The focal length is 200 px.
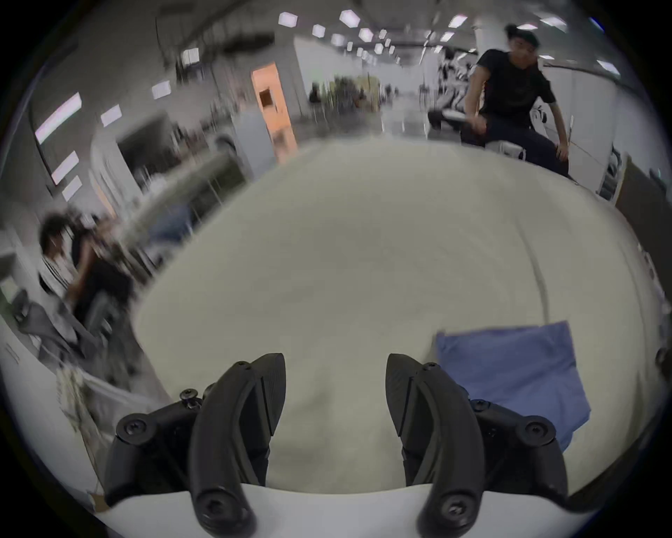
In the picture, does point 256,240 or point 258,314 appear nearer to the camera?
point 258,314

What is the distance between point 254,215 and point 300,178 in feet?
0.77

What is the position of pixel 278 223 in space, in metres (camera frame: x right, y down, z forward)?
(-0.152, -0.122, 0.499)

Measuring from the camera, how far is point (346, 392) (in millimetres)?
213

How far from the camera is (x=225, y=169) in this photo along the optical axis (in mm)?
1421

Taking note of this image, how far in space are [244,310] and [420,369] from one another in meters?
0.33

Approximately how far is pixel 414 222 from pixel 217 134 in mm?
2638

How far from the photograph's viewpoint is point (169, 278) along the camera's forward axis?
486mm

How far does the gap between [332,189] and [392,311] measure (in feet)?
1.38

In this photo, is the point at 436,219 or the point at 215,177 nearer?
the point at 436,219

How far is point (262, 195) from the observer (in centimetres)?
65.8

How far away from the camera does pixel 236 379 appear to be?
0.07 metres

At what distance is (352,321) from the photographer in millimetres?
279

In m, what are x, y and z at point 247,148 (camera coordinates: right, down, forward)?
(-1.053, -1.448, 1.939)

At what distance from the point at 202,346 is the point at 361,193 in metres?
0.51

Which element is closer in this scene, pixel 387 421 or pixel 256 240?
pixel 387 421

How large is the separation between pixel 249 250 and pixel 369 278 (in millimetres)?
304

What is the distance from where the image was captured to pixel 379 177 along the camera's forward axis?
0.55 metres

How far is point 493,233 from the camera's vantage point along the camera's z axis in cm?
32.0

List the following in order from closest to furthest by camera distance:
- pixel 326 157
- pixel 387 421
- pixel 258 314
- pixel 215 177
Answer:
1. pixel 387 421
2. pixel 258 314
3. pixel 326 157
4. pixel 215 177

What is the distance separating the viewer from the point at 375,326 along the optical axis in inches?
10.42

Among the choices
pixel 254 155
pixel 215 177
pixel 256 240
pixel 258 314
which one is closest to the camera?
pixel 258 314

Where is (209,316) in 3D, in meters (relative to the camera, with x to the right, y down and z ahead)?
(-0.258, 0.094, 0.345)
